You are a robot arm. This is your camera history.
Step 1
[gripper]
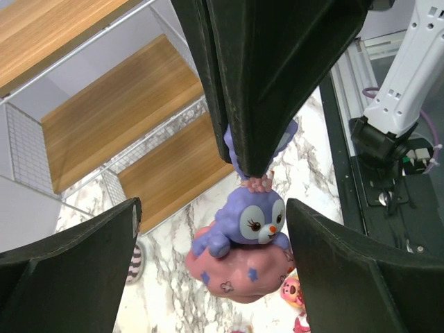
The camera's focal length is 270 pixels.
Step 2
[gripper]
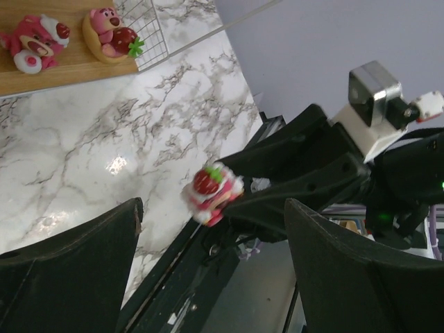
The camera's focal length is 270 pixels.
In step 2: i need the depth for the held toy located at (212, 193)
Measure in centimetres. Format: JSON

{"value_cm": 21.2}

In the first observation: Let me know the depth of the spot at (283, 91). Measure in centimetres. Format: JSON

{"value_cm": 11.3}

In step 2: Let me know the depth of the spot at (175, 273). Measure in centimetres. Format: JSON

{"value_cm": 43.5}

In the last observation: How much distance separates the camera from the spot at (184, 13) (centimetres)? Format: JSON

{"value_cm": 48.6}

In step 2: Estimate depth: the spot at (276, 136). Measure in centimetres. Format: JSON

{"value_cm": 27.4}

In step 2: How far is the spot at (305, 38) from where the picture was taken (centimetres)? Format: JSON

{"value_cm": 57.9}

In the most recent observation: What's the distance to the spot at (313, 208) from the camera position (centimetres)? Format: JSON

{"value_cm": 24.5}

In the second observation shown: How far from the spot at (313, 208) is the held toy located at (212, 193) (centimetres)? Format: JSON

{"value_cm": 9.7}

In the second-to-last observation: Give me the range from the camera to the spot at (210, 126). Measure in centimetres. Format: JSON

{"value_cm": 69.4}

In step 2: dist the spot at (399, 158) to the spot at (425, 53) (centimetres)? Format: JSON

{"value_cm": 38.4}

